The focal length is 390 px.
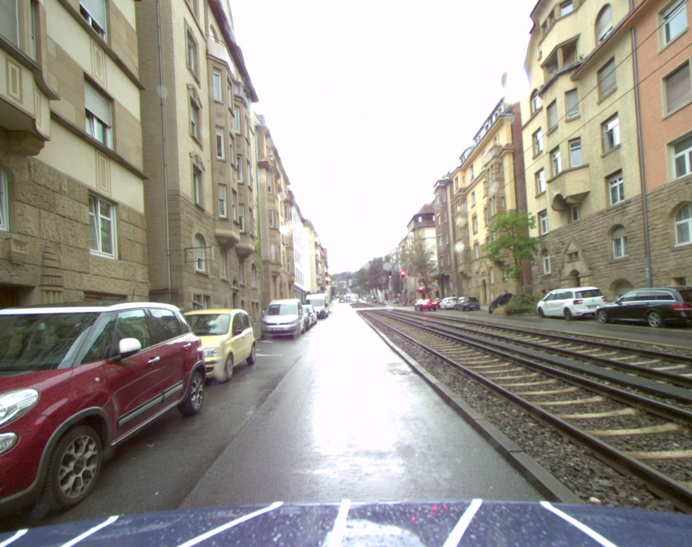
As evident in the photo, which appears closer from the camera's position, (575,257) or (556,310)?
(556,310)

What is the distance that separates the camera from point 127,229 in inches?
493

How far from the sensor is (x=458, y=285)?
56.4 metres

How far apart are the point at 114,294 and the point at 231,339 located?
530 cm

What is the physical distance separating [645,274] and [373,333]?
50.0 feet

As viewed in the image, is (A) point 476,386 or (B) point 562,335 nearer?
(A) point 476,386

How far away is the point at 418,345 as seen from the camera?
14127mm

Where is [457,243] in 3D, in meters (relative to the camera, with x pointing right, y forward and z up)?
(16.16, 57.03, 4.14)

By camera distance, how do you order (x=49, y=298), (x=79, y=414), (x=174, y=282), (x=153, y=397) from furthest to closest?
(x=174, y=282) → (x=49, y=298) → (x=153, y=397) → (x=79, y=414)

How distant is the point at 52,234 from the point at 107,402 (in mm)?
7770

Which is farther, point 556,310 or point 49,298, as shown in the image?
point 556,310

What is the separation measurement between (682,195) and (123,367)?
2390cm

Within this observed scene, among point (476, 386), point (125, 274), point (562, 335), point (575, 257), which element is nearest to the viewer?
point (476, 386)

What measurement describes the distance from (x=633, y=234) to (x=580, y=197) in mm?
5248

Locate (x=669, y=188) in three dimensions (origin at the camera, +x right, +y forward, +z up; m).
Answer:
(15.89, 19.42, 4.12)

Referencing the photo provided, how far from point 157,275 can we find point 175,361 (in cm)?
1281

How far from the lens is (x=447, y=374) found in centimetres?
849

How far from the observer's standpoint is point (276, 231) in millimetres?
37761

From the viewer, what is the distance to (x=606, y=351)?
10103 millimetres

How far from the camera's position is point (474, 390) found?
6.80 m

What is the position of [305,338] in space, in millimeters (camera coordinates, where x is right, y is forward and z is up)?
(-1907, 18272, -3113)

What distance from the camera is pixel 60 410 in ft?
9.78

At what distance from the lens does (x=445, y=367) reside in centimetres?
923
